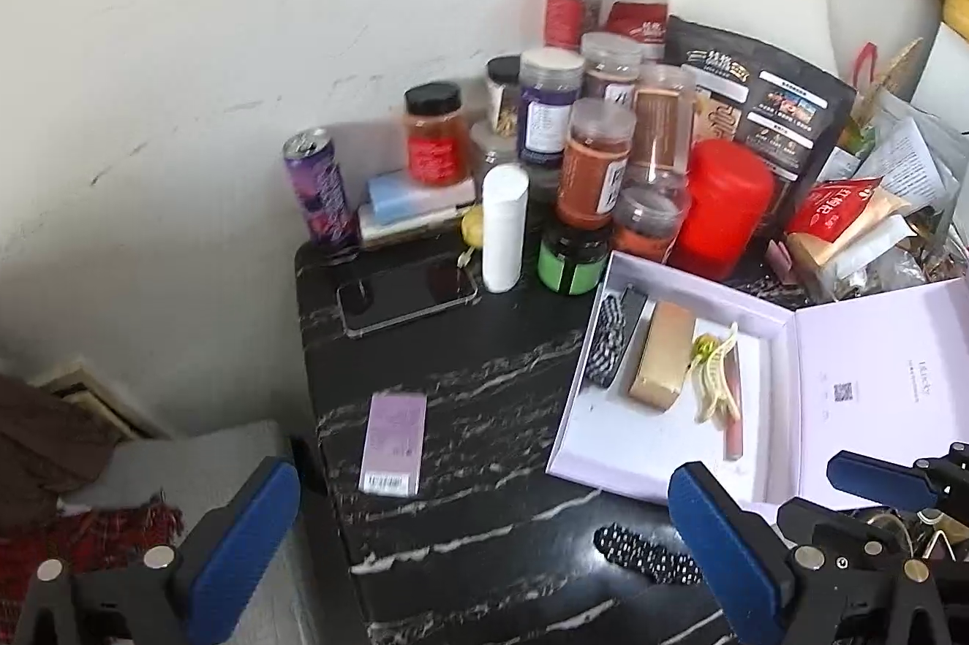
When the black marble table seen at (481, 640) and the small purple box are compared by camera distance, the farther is the small purple box.
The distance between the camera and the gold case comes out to 378 millimetres.
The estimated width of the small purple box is 50 millimetres.
